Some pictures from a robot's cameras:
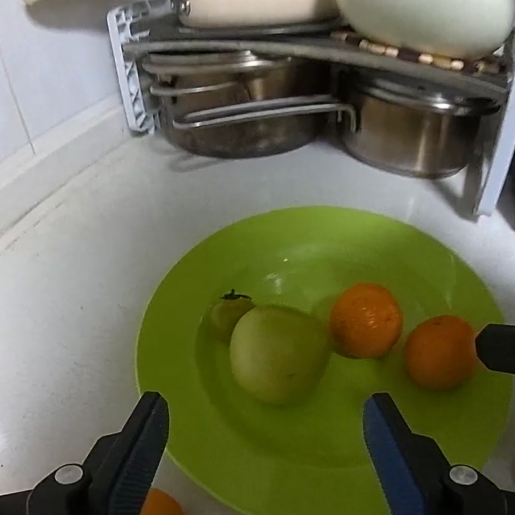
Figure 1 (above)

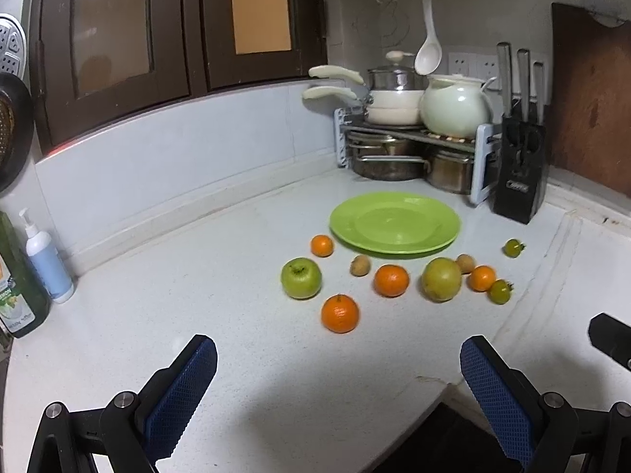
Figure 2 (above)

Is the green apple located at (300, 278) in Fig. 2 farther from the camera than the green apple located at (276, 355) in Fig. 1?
yes
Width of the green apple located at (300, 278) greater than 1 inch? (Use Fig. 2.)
yes
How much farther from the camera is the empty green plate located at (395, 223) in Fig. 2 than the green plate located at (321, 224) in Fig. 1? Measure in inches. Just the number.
8.9
